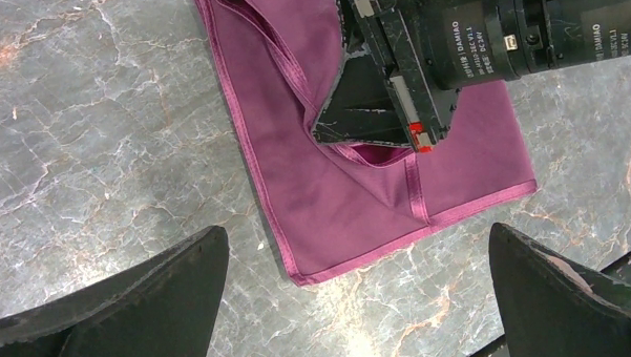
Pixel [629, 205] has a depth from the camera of 45.8 cm.
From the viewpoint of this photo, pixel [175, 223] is 32.0 cm away.
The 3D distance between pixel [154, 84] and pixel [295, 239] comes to 14.7 cm.
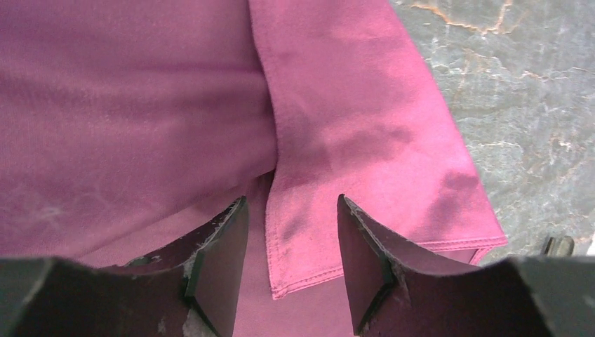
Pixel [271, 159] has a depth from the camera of 15.8 cm.
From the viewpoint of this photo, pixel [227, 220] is 11.0 cm away.
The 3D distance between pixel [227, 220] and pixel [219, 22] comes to 8.9 cm.
